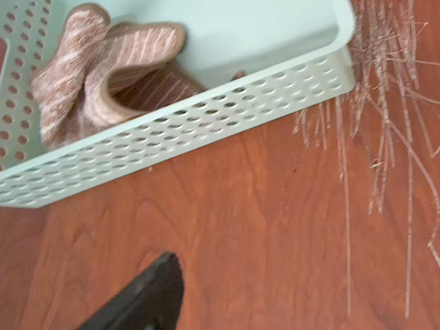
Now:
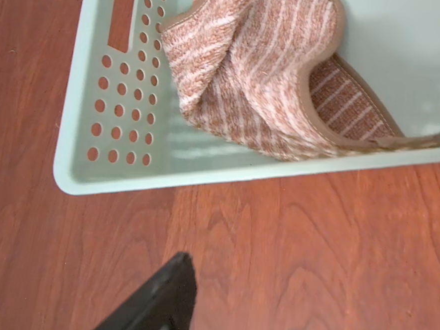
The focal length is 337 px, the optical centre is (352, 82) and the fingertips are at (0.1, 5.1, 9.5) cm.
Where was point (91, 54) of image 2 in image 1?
out of view
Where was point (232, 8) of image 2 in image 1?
[74, 45]
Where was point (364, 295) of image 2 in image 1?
[201, 260]
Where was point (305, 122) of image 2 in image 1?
[104, 106]
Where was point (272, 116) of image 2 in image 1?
[90, 113]
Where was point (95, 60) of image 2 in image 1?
out of view
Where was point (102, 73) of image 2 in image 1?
out of view
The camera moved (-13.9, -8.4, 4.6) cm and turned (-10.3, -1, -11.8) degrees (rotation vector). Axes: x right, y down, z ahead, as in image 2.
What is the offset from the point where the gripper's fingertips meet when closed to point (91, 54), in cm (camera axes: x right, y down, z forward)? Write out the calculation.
Match in image 1: out of view, so can't triangulate
Depth ≈ 22.8 cm
Right of the camera ≈ -17.7 cm
Down from the camera ≈ -1.7 cm
From the fingertips = (right, down, depth) − fingertips = (-17.7, -1.7, 22.8) − (0.1, 5.1, 9.5) = (-17.8, -6.8, 13.3) cm
Is that point where the fingertips would close? no
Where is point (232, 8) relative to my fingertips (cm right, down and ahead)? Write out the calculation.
Match in image 1: (74, 45)
Lens distortion: small
Corrected for the turn = (74, 45) rotated by (10.3, 1, 11.8) degrees = (90, -76)
Parallax in x = 90 − 232 = -142 px
Pixels from centre = 90 − 352 = -262 px
Depth = (focal length × move right − pixels from centre × move ahead) ÷ parallax = (337 × (-13.9) − (-262) × 4.6) ÷ (-142) = (-4684.3 − (-1205.2)) ÷ (-142) = -3479.1 ÷ (-142) = 24.5 cm
Right of the camera ≈ -8.6 cm
Down from the camera ≈ -5.0 cm
From the fingertips = (right, down, depth) − fingertips = (-8.6, -5.0, 24.5) − (0.1, 5.1, 9.5) = (-8.7, -10.1, 15.0) cm
Is that point where the fingertips would close? no
